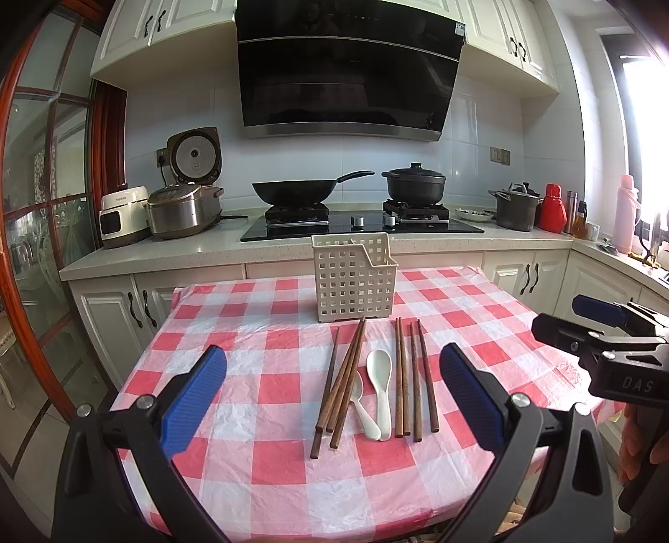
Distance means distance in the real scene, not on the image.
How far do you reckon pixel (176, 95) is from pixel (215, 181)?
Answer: They're about 56.5 cm apart.
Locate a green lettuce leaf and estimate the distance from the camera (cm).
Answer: No green lettuce leaf in view, so I can't say.
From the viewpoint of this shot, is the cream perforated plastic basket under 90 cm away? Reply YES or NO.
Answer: YES.
